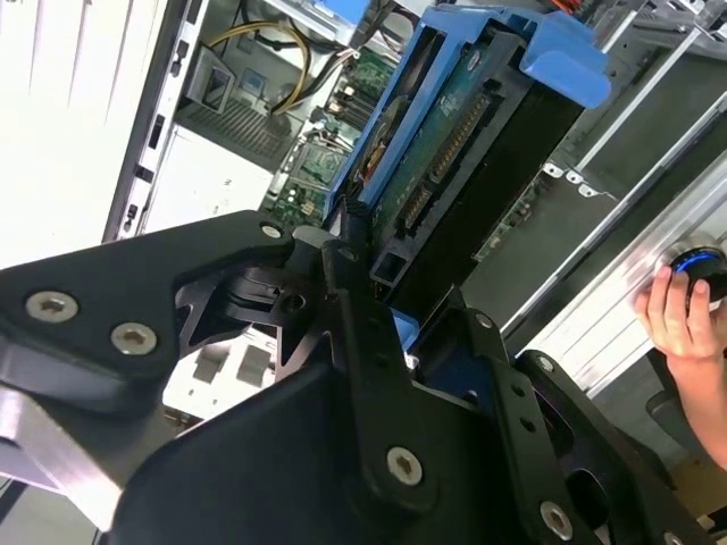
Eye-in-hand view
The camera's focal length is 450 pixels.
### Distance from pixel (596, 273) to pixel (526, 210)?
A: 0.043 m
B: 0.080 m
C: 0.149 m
C

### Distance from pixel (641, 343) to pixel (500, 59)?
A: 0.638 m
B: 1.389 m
A

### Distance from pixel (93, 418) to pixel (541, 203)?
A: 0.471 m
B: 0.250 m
A

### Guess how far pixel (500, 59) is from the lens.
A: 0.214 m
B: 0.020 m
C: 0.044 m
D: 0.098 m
D

